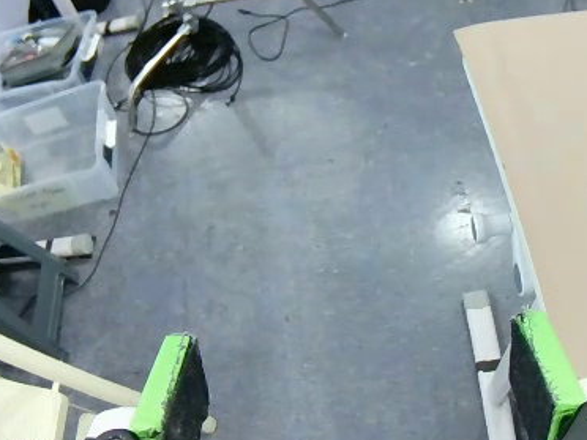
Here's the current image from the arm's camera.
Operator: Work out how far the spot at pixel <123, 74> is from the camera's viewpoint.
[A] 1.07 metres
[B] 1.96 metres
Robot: B
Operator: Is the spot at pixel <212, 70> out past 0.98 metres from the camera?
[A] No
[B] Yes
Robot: B
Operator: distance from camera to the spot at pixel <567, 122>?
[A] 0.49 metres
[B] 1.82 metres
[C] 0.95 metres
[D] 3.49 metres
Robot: A
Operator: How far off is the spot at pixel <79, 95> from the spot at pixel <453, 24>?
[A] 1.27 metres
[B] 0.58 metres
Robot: A
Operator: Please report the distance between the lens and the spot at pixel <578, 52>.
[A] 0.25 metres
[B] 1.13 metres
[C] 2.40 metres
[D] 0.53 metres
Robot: D
